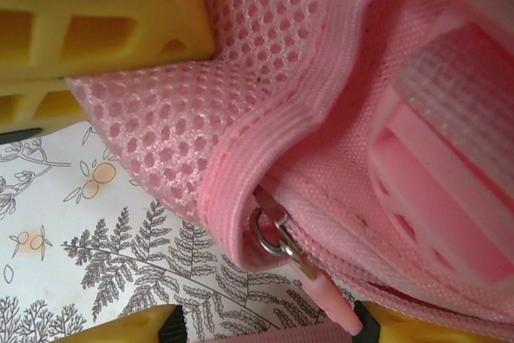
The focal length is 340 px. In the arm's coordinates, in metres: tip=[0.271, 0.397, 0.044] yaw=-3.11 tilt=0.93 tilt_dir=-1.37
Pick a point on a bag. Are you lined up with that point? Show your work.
Bag: at (373, 107)
Spot straight below the gripper: (287, 327)
Error right in the image ≈ 0.029 m
Error up in the image ≈ 0.022 m
Image right, in the arm's axes = (cos(yaw), sin(yaw)) = (cos(-3.11), sin(-3.11)) = (-1.000, -0.032)
Image up, in the arm's axes = (-sin(yaw), cos(yaw)) = (0.032, -1.000)
Move = error right · image right + error up · image up = 0.029 · (-1.000, -0.032) + 0.022 · (0.032, -1.000) = (-0.028, -0.023) m
New position = tip + move = (0.271, 0.397) + (-0.028, -0.023) = (0.243, 0.374) m
Distance to move = √((-0.028)² + (-0.023)²) = 0.036 m
Lined up (within 0.02 m)? 0.036 ≥ 0.02, so no
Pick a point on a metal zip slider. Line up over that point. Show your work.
Metal zip slider: at (318, 285)
Spot straight below the gripper: (287, 327)
Error right in the image ≈ 0.017 m
Error up in the image ≈ 0.001 m
Image right, in the arm's axes = (cos(yaw), sin(yaw)) = (cos(-3.11), sin(-3.11)) = (-1.000, -0.032)
Image up, in the arm's axes = (-sin(yaw), cos(yaw)) = (0.032, -1.000)
Move = error right · image right + error up · image up = 0.017 · (-1.000, -0.032) + 0.001 · (0.032, -1.000) = (-0.017, -0.002) m
New position = tip + move = (0.271, 0.397) + (-0.017, -0.002) = (0.254, 0.395) m
Distance to move = √((-0.017)² + (-0.002)²) = 0.017 m
Lined up to begin with (within 0.02 m)? 0.017 < 0.02, so yes
